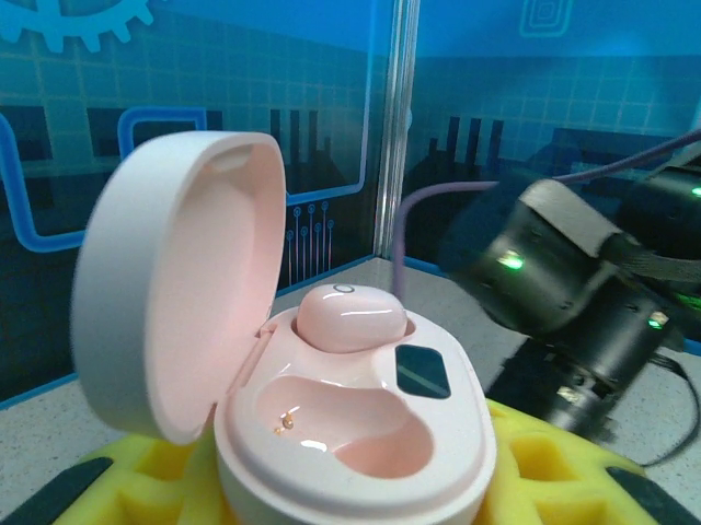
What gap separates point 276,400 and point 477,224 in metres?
0.174

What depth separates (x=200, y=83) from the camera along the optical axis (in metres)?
0.553

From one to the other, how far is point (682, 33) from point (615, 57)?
8.1 cm

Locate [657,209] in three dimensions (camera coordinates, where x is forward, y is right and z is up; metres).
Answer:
(0.220, 0.160, 0.027)

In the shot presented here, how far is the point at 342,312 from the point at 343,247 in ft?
2.655

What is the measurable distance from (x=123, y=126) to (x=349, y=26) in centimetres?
44.0

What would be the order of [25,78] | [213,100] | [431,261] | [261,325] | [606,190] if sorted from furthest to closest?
[431,261] > [606,190] > [213,100] > [25,78] > [261,325]

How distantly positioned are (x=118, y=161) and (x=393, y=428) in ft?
1.754

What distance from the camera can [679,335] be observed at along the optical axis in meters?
0.223

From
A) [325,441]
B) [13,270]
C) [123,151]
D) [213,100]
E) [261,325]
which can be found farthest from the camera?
[213,100]

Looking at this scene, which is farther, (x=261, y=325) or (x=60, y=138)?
(x=60, y=138)

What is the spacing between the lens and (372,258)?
37.88 inches

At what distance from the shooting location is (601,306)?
0.710 ft

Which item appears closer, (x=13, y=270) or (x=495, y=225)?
(x=495, y=225)

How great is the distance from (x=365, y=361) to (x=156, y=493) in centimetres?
3.6

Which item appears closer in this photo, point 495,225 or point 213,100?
point 495,225

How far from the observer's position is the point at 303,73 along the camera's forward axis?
0.687 m

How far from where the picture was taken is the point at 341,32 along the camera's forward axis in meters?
0.725

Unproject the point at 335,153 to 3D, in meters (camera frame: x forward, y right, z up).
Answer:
(0.797, -0.027, 0.202)

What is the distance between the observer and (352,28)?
744 millimetres

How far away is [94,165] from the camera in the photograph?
1.564ft

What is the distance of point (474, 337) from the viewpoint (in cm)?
62.6

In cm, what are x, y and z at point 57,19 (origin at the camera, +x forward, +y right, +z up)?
(41.9, -29.1, 24.1)
